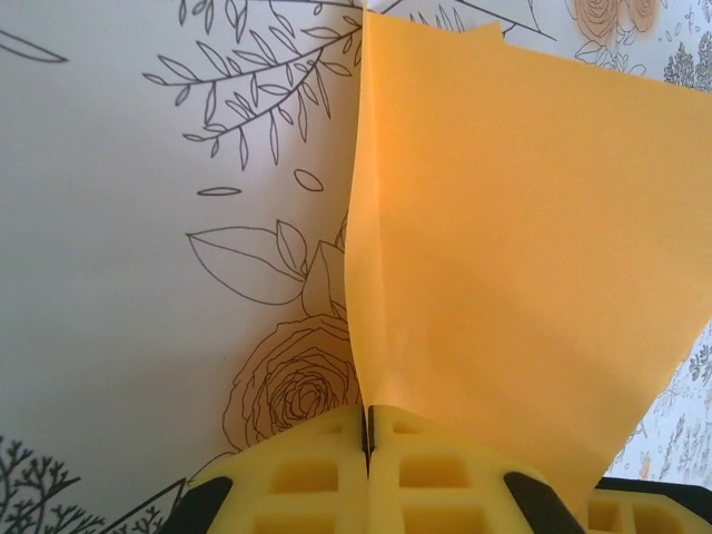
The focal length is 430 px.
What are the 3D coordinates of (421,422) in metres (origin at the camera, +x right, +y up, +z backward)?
(0.011, -0.029, -0.081)

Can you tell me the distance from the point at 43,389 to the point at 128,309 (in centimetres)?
1.6

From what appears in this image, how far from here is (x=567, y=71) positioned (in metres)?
0.11

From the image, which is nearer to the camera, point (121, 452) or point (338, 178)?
point (121, 452)

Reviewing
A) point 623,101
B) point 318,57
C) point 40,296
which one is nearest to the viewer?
point 40,296

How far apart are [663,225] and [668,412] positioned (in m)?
0.23

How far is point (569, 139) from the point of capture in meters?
0.11

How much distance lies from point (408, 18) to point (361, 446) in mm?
93

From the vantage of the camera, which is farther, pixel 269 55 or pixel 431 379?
pixel 431 379

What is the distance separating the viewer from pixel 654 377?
0.12 m

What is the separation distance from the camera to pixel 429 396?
0.12m

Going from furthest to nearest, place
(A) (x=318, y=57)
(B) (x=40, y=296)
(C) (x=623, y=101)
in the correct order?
(C) (x=623, y=101)
(A) (x=318, y=57)
(B) (x=40, y=296)

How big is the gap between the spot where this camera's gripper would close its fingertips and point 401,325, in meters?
0.03

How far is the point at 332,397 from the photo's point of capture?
0.10 metres

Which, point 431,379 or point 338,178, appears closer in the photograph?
point 338,178

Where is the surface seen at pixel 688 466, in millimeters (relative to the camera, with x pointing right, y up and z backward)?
(255, -154, -333)

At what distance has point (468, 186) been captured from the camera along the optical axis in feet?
0.35

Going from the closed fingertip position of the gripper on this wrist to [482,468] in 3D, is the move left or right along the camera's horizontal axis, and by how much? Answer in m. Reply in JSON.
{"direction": "right", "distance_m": 0.017}

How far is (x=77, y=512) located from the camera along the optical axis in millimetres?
70

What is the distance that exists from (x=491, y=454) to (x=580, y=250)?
6.8cm

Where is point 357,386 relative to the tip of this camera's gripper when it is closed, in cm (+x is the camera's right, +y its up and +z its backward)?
(-0.2, 0.5, -1.2)

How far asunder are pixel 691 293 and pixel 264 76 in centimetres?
12.2

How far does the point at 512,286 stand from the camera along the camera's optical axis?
0.11m

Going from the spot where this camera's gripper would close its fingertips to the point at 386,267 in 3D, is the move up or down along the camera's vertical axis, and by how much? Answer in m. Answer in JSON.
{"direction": "up", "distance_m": 0.034}

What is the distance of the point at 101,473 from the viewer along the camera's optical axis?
7.2cm

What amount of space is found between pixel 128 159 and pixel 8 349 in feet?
0.11

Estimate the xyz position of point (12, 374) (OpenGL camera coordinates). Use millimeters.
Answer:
(-51, -16, -62)
